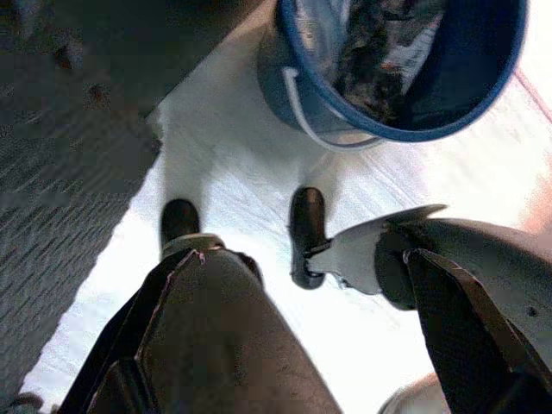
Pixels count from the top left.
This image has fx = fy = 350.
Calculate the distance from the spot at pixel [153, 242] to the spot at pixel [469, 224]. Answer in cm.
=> 49.8 cm
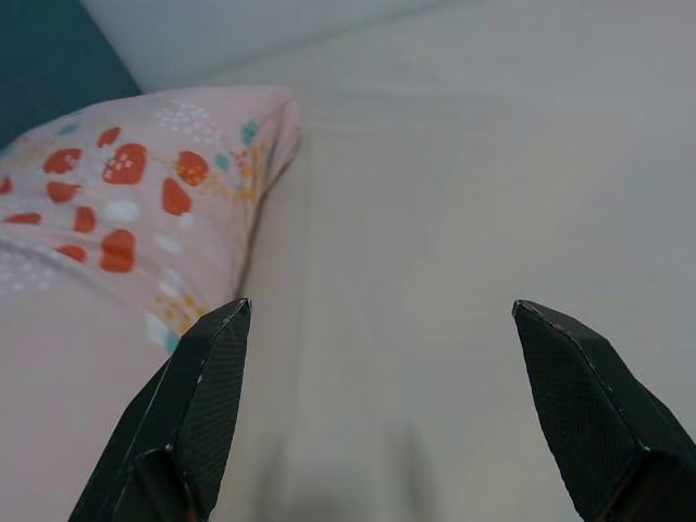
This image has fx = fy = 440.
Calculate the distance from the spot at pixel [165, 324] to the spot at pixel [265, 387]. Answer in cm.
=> 8.7 cm
